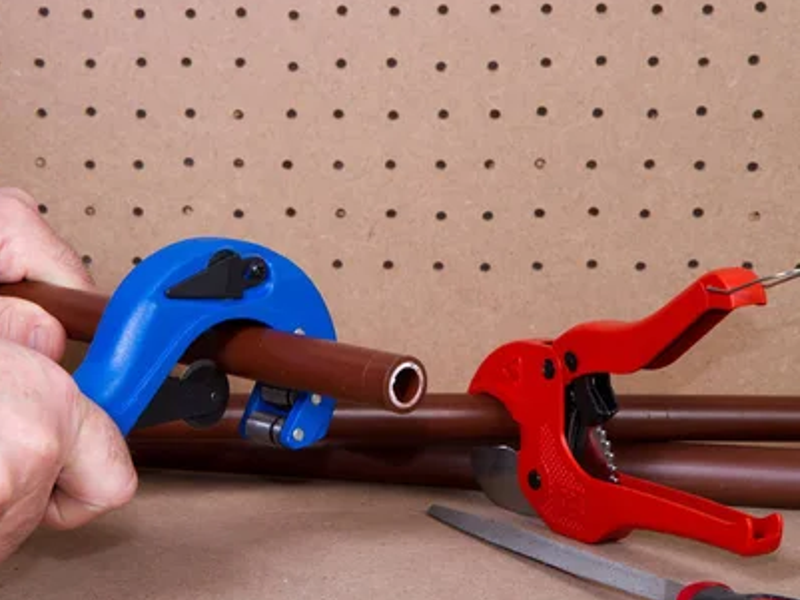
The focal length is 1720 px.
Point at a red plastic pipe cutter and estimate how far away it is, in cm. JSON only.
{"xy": [581, 415], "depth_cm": 67.0}
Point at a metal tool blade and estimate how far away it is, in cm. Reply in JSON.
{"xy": [561, 557], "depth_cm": 62.8}
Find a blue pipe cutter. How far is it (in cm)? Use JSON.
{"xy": [160, 345], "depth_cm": 55.5}
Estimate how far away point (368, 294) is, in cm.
78.8
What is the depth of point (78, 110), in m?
0.783
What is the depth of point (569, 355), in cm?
66.7
